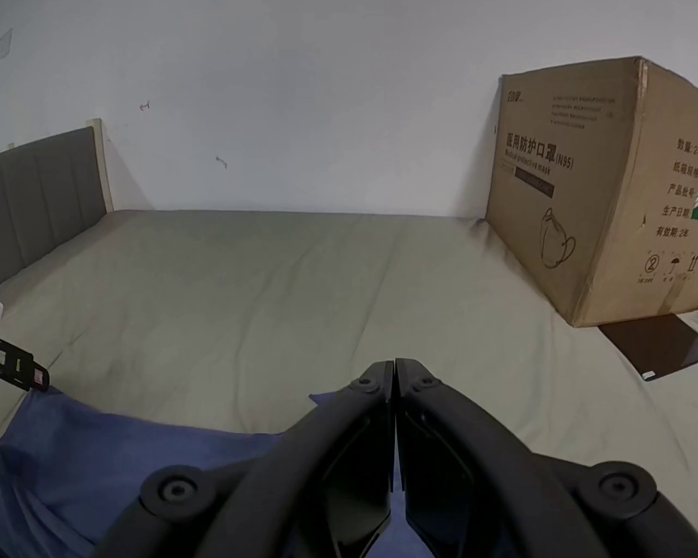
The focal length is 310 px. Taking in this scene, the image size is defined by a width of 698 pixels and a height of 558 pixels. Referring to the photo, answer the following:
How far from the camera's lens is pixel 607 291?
433mm

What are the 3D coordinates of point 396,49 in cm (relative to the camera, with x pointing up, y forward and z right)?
(67.9, 74.3, 11.9)

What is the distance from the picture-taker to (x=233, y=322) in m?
0.526

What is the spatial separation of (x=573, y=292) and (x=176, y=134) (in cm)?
125.8

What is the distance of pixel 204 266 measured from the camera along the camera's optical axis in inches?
27.05

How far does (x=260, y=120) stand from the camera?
0.890m

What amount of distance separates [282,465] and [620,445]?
1.475ft

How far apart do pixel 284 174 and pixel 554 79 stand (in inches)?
32.96

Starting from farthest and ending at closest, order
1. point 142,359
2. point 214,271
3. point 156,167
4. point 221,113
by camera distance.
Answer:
1. point 156,167
2. point 221,113
3. point 214,271
4. point 142,359

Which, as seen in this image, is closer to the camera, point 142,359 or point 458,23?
point 142,359

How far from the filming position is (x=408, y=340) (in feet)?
1.599

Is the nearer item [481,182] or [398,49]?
[398,49]

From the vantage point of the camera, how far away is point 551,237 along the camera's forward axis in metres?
0.563

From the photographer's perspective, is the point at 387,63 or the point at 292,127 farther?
the point at 292,127

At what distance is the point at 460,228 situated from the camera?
2.960ft

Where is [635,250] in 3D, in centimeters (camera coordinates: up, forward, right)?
(2.8, 38.3, 49.7)

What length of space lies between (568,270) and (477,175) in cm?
54.4

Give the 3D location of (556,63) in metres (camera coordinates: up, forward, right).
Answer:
(0.697, 0.682, 0.667)

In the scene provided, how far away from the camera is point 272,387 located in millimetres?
410

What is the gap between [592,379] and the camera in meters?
0.368

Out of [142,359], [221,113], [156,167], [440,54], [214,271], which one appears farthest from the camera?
[156,167]

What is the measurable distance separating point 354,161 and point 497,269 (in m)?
0.558

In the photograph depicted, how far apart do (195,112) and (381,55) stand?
651mm
